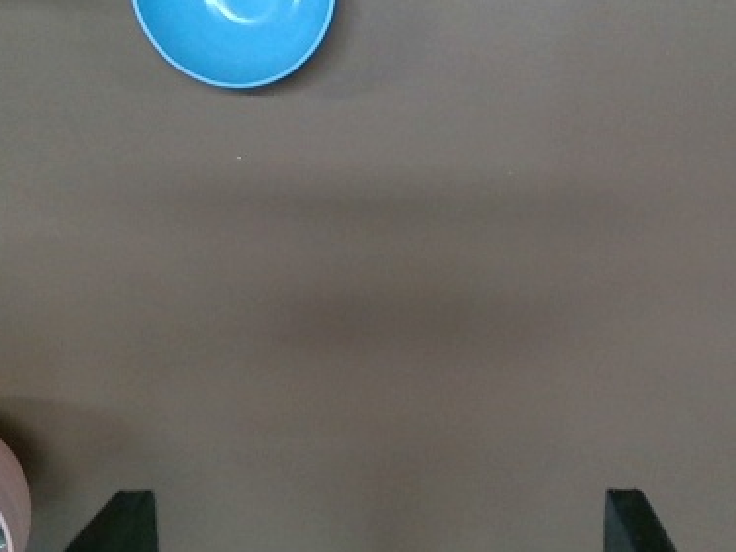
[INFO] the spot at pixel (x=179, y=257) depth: 60 centimetres
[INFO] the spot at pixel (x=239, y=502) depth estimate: 67 centimetres
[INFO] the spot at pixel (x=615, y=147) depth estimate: 55 centimetres
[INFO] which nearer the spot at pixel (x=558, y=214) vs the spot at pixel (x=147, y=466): the spot at pixel (x=558, y=214)
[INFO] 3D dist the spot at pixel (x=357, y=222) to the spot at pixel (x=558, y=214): 15 centimetres
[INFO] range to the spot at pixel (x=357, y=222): 58 centimetres
